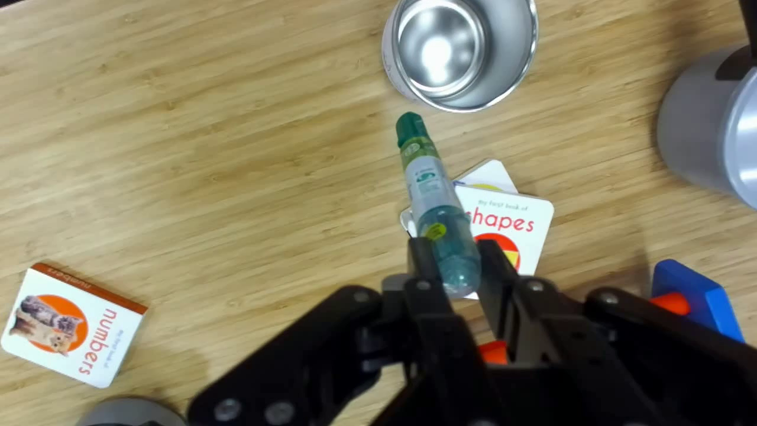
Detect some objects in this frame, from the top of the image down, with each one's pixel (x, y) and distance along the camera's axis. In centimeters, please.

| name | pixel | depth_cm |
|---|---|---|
| gray round object | [442, 42] | 33.6 |
| silver metal cup | [450, 55] | 33.9 |
| gray round object | [707, 128] | 31.7 |
| blue and red toy | [676, 288] | 35.4 |

